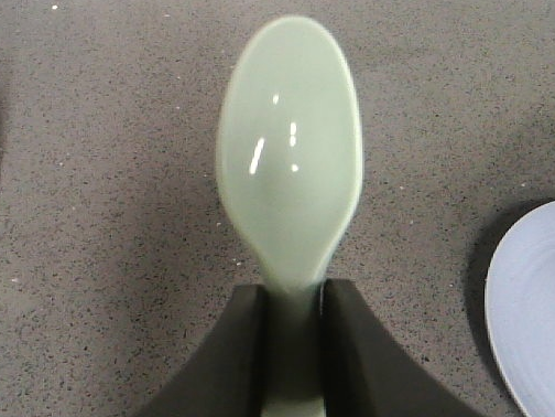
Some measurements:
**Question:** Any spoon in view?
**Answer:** yes

